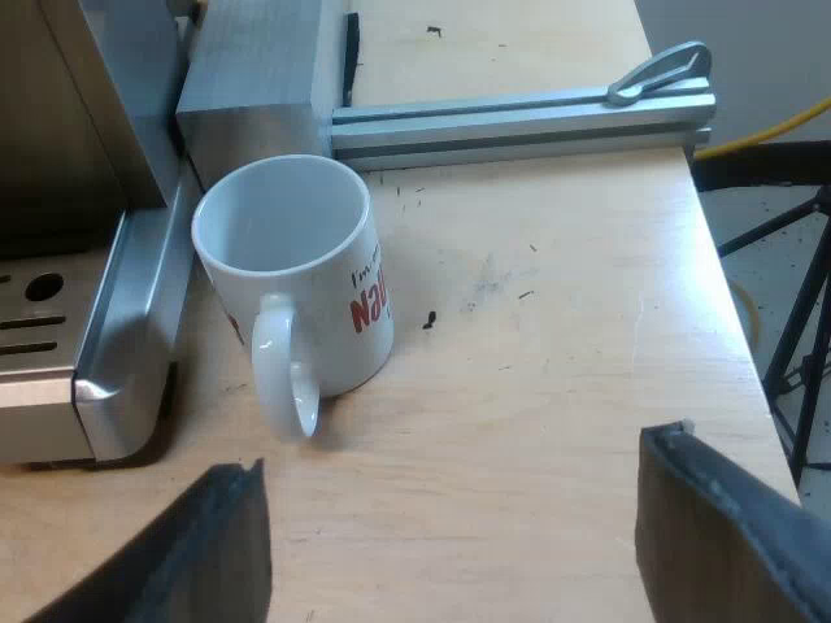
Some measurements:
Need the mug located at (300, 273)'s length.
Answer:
About 12.1 centimetres
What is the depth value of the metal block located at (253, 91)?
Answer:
About 45.0 centimetres
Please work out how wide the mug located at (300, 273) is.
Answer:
About 7.6 centimetres
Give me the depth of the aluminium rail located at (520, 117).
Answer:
About 49.5 centimetres
